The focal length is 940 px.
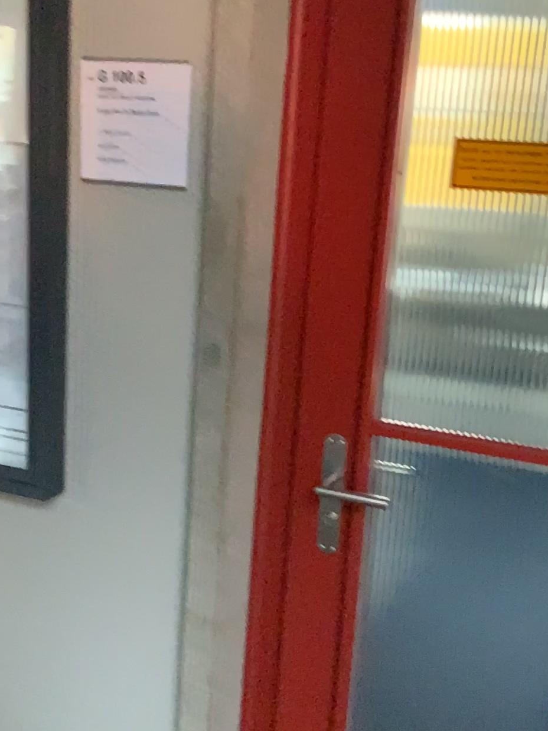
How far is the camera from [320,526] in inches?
68.9

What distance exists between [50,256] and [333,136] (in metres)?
0.55

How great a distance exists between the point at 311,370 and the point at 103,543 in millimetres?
551

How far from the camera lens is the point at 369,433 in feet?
5.52

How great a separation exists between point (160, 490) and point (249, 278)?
456 millimetres

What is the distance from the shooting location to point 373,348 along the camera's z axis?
1632mm

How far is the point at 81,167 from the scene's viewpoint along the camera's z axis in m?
1.68

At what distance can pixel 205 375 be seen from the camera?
1.69 metres

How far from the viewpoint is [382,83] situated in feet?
5.02

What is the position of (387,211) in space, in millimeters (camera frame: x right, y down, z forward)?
(188, -257, 1572)

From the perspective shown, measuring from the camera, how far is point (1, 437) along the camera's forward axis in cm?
188

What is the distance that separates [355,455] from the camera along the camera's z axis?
1693mm

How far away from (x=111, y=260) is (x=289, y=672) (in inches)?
34.0

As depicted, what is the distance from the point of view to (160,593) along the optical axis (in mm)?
1836

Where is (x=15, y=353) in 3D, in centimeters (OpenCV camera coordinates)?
(-51, -2, 181)

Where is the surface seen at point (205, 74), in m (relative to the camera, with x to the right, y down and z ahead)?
(-0.12, -0.49, 1.57)
